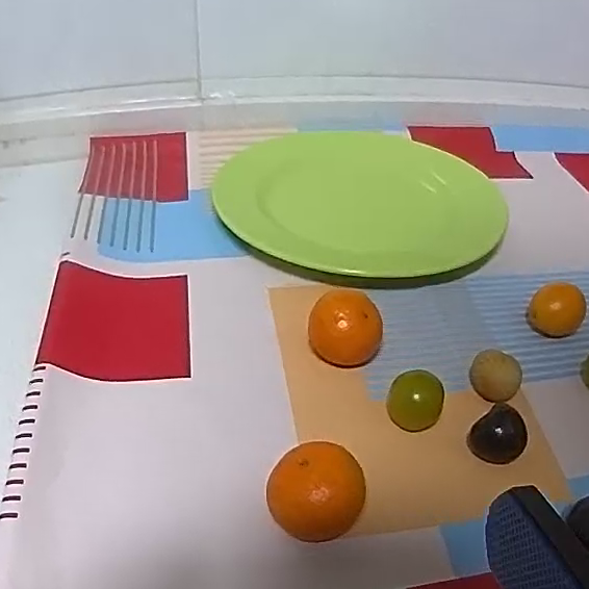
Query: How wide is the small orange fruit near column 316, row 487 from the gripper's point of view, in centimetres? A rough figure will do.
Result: Roughly 4 cm.
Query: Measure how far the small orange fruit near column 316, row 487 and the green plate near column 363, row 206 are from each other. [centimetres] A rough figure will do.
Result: Approximately 28 cm.
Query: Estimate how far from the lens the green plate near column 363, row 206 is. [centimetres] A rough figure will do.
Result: Its depth is about 47 cm.
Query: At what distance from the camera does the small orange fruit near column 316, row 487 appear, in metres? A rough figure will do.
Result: 0.24 m.
